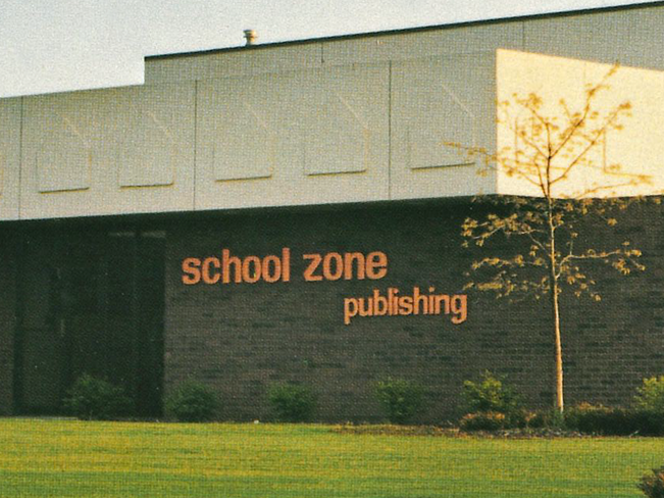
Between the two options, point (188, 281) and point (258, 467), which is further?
point (188, 281)

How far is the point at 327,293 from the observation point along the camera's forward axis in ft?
103

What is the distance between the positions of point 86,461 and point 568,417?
934cm

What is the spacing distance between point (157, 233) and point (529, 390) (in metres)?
9.02

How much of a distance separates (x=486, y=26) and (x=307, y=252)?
801cm

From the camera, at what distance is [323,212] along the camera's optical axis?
31.4 m

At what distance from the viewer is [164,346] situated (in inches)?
1298

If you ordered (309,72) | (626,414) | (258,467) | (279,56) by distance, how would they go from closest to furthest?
(258,467) → (626,414) → (309,72) → (279,56)

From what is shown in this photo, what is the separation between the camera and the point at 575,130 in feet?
91.9

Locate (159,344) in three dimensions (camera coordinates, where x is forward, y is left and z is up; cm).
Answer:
(3393, 359, -199)

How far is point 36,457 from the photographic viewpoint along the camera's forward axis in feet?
66.0

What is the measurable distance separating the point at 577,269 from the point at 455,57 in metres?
4.38

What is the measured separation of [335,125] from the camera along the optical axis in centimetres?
3020

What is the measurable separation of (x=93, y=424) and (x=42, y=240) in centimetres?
731

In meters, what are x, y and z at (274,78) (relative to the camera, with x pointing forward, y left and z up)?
(31.12, 1.09, 3.27)

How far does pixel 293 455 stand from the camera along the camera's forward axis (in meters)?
20.5

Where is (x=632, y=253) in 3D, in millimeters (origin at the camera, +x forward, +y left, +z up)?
(28541, -5285, -81)

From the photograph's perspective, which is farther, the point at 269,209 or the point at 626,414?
the point at 269,209

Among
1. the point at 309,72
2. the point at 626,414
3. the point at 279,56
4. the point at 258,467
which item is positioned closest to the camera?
the point at 258,467

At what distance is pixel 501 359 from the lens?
29.5 meters

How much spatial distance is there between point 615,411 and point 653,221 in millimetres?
4560

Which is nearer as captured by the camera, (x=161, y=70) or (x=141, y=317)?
(x=141, y=317)

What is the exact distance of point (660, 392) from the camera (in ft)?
84.3
